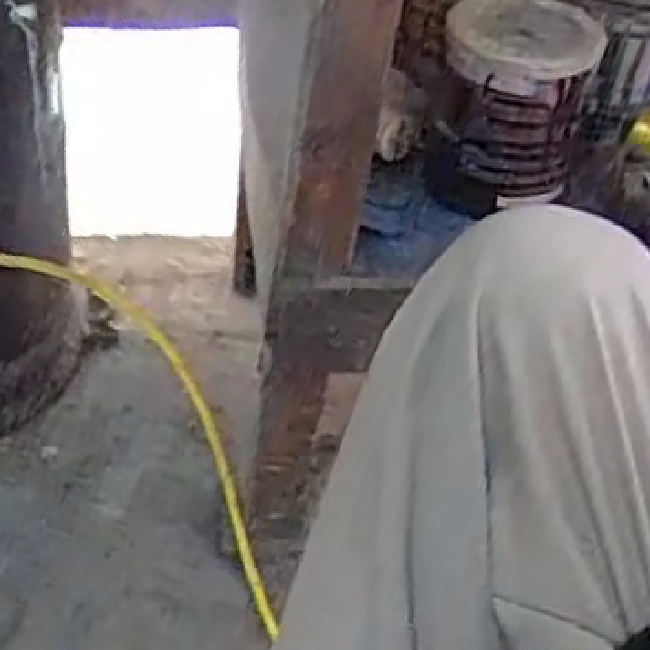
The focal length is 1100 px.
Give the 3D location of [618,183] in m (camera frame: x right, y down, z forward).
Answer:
(0.216, -0.104, 0.815)

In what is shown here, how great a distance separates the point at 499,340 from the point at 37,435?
642mm

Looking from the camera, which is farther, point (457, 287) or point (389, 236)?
point (389, 236)

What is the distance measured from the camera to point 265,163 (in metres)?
0.77

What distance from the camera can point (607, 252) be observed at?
18.99 inches

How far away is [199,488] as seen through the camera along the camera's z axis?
0.98 meters

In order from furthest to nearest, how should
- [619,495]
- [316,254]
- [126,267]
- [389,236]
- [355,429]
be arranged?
[126,267] → [389,236] → [316,254] → [355,429] → [619,495]

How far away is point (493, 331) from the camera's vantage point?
0.44m

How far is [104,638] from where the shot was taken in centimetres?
85.8

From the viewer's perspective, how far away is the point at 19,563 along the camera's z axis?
0.88 meters

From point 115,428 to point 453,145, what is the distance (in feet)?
1.39

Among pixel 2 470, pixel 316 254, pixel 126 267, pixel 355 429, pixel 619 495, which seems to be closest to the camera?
pixel 619 495

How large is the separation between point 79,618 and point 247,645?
0.448 feet

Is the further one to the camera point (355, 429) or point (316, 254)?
point (316, 254)

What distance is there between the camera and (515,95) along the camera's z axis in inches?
30.45

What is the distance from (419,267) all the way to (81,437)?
0.38 meters

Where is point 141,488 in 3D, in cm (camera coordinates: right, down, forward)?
(-16.5, 14.7, 97.6)

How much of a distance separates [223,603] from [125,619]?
0.08 metres

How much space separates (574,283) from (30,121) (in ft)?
1.70

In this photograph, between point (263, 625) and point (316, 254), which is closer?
point (316, 254)

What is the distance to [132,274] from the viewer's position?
1.22m

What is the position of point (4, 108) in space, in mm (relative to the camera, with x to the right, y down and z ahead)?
(-237, -159, 821)

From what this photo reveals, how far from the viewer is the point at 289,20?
44.64 inches
